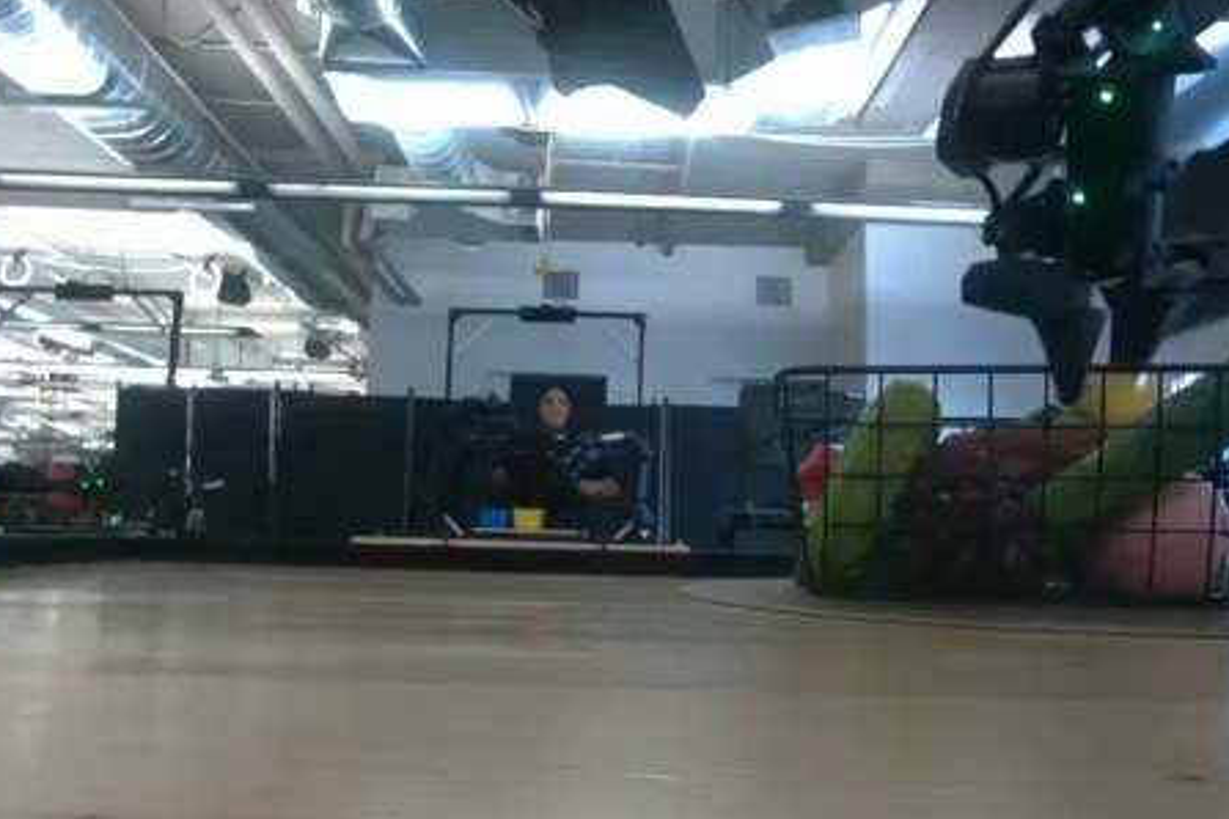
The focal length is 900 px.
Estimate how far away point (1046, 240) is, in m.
0.583
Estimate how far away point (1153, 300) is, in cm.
58.3
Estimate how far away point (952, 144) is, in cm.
59.8
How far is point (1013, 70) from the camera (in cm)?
57.4
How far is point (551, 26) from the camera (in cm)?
52.1
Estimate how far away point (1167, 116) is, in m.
0.527
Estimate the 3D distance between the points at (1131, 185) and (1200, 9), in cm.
11.0
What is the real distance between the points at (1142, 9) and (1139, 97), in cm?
4.9
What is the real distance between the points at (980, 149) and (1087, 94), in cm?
7.2
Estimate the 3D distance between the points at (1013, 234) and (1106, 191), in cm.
6.9
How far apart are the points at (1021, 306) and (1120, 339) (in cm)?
12.8
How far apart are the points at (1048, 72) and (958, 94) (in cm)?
5.4
